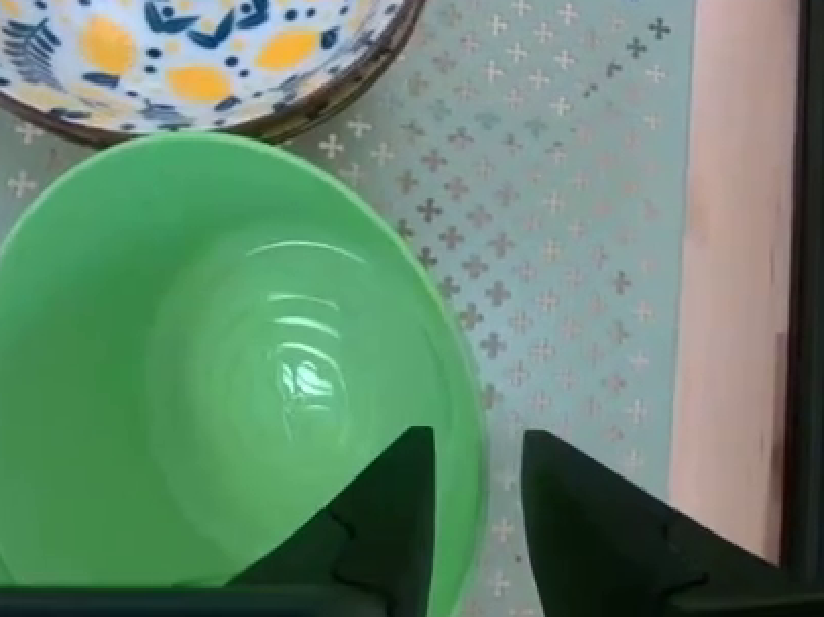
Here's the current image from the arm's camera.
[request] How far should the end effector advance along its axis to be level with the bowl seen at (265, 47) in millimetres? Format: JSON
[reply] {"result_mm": 102}
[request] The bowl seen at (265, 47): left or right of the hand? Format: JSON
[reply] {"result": "left"}
